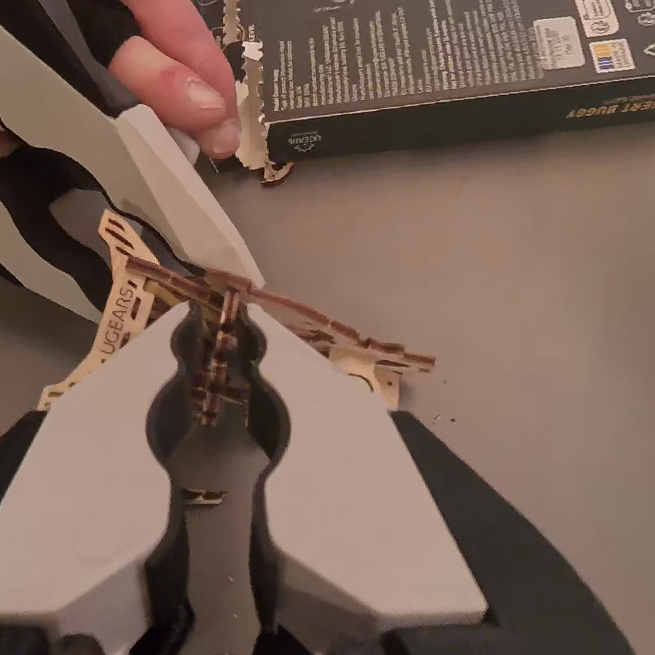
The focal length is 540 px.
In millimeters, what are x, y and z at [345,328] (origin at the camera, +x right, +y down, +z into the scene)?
(3, 1, 178)

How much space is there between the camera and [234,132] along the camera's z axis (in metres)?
0.179

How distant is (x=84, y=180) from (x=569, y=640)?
0.665 feet

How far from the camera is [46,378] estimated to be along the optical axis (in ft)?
0.642

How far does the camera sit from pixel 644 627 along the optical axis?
168mm

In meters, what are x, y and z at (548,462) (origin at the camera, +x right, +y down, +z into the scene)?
(0.066, 0.044, 0.187)

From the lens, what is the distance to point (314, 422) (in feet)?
0.302

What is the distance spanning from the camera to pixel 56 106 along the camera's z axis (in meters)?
0.142

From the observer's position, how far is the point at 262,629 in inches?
6.39

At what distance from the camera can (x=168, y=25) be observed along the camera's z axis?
16.3cm

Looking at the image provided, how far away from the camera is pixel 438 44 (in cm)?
22.6

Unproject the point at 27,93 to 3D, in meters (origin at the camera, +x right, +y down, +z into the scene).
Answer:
(-0.085, -0.066, 0.141)

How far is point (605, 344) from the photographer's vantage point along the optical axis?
0.668 ft
